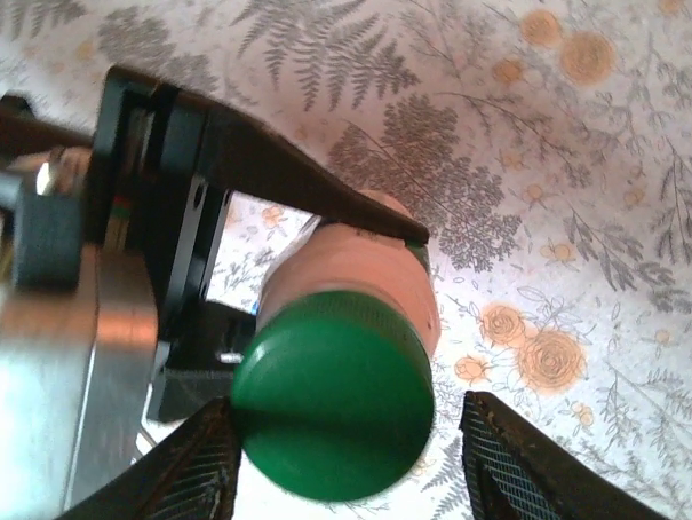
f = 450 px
Query: Guess how far the green cap at <332, 407> is from the lens.
Result: Looking through the camera, the green cap at <332, 407> is about 8.0cm away.
Query: Of the surface at <237, 165> and the surface at <689, 360>, which is a longer way from the camera?
Result: Given the surface at <237, 165> and the surface at <689, 360>, the farther one from the lens is the surface at <689, 360>.
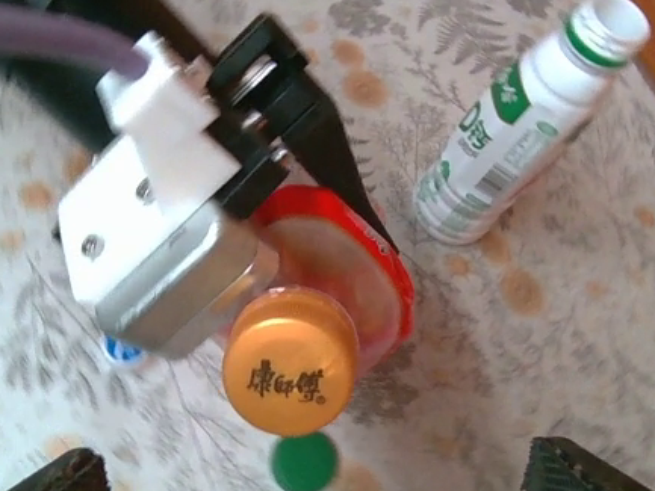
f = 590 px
Query: Guess how far the red bottle at <344, 263> is from the lens.
Result: Looking through the camera, the red bottle at <344, 263> is about 16.5cm away.
Query: Of the orange cap at <291, 361> and the surface at <496, 441>, which is a longer way from the camera?
Result: Given the orange cap at <291, 361> and the surface at <496, 441>, the farther one from the lens is the surface at <496, 441>.
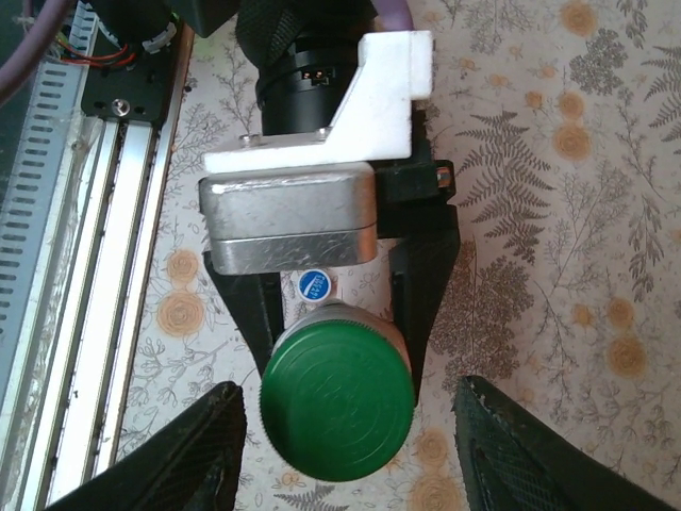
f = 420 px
Query: Guess how far the small blue plastic cap at <314, 282> is from the lens.
Result: Looking through the camera, the small blue plastic cap at <314, 282> is about 35.4cm away.
Query: Of the floral-patterned bench at <553, 212> and the surface at <346, 254>, which is a longer way from the camera?
Result: Given the floral-patterned bench at <553, 212> and the surface at <346, 254>, the farther one from the lens is the floral-patterned bench at <553, 212>.
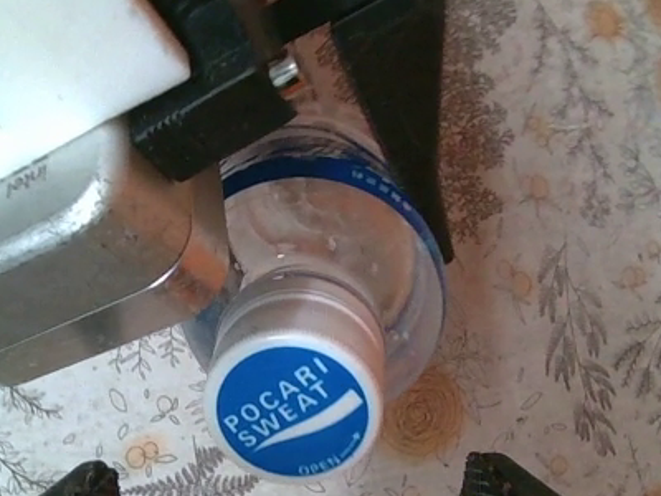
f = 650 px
Query: Guess how far the surface at <109, 195> is from the lens.
Result: Looking through the camera, the surface at <109, 195> is about 6.3cm away.
Query: Of the surface at <61, 240> and the surface at <570, 417>, which is a longer way from the camera?
Result: Given the surface at <61, 240> and the surface at <570, 417>, the farther one from the lens is the surface at <570, 417>.
